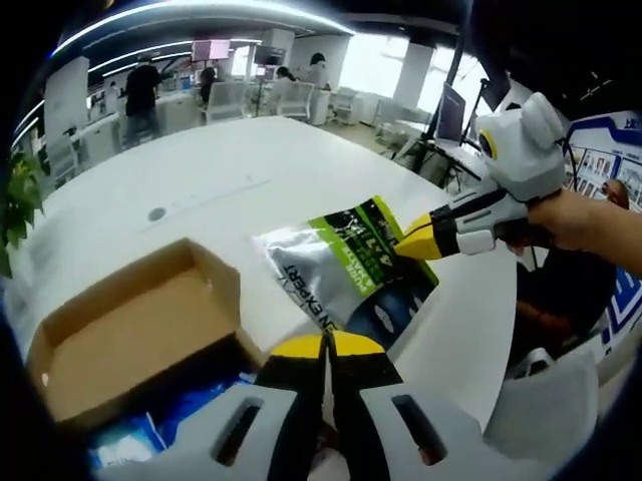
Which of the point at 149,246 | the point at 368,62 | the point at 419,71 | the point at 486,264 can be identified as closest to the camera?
the point at 149,246

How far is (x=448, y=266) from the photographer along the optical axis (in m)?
0.337

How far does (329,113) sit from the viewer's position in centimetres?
399.4

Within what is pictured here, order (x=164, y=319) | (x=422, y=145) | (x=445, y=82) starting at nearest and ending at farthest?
(x=164, y=319) < (x=445, y=82) < (x=422, y=145)

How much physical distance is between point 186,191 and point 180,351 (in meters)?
0.363

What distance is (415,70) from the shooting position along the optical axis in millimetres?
3205

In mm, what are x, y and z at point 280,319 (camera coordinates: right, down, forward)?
(-54, 89, 219)

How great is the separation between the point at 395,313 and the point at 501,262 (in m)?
0.414

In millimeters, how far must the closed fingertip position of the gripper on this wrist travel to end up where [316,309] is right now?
14

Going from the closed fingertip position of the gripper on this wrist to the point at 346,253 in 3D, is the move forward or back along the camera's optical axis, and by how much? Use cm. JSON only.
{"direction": "forward", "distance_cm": 4.5}

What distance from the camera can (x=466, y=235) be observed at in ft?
0.464

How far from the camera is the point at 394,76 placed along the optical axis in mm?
3574

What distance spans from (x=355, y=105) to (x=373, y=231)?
4.905 m

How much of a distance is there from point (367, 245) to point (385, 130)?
2.478 metres

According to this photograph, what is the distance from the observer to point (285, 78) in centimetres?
217.5

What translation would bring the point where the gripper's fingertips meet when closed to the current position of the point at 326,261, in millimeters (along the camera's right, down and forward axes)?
(1, -34, 31)

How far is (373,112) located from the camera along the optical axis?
4.187 meters

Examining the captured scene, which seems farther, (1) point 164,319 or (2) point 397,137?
(2) point 397,137

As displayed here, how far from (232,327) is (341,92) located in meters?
4.897

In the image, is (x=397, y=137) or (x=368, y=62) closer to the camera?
(x=397, y=137)

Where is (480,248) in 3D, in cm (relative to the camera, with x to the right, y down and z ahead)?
(12.0, 0.7, 13.7)

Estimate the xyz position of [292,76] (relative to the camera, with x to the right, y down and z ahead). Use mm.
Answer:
(-497, -2206, 2232)

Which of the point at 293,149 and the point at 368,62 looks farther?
the point at 368,62

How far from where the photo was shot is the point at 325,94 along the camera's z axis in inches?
132.23

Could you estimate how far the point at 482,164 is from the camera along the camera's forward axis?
683 mm

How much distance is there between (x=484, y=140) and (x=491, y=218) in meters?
0.064

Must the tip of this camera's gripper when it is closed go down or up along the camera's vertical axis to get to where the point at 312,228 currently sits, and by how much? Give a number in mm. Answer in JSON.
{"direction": "up", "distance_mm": 58}
